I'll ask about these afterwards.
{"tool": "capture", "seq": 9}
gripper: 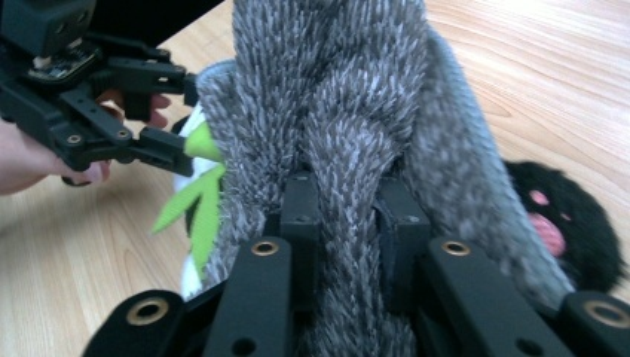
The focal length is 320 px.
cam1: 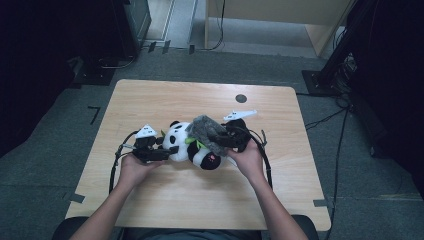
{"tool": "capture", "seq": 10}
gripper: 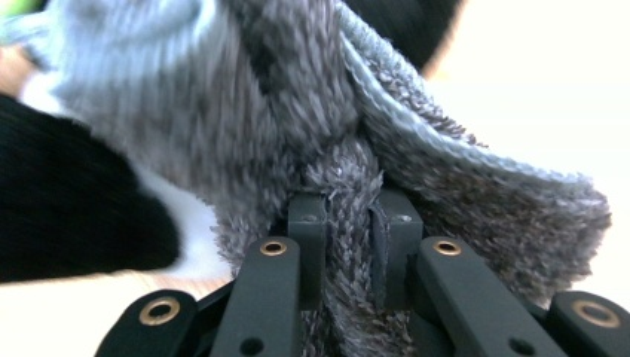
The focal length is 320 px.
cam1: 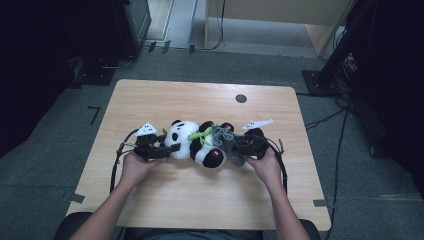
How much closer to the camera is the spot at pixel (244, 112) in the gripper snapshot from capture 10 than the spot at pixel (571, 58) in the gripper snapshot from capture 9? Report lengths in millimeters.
174
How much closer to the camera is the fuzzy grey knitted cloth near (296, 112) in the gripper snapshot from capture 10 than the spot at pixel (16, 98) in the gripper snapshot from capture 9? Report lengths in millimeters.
77
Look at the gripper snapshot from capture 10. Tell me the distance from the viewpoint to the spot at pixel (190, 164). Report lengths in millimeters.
77
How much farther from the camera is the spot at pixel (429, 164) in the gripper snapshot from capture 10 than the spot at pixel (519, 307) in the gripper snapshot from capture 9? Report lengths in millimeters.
32
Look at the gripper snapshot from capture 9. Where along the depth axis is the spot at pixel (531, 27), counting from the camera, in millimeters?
278
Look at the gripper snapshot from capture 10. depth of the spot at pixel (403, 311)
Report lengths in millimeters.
79
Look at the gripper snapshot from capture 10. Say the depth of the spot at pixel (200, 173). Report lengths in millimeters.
79
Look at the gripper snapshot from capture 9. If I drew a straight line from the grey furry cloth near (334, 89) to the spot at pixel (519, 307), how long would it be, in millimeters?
64
